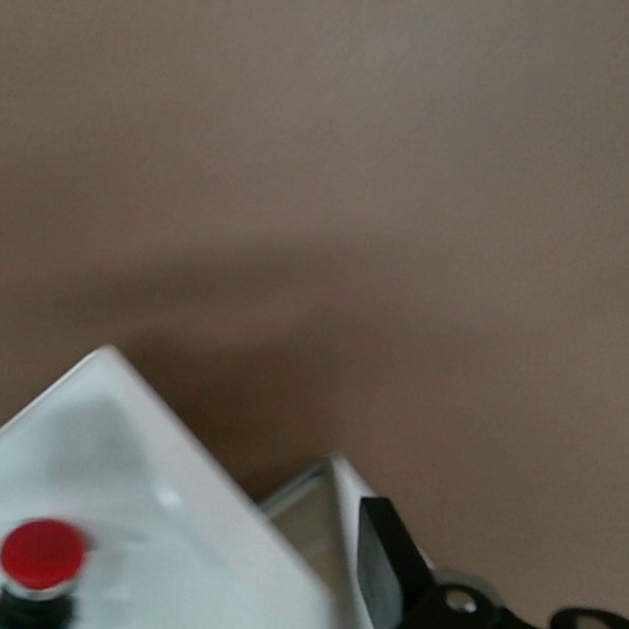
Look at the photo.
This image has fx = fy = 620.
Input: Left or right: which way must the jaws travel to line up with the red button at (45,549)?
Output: Left
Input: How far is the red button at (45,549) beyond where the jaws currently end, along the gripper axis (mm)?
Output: About 67 millimeters
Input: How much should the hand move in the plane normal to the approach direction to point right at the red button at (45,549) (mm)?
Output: Left: 57 millimeters and down: 49 millimeters
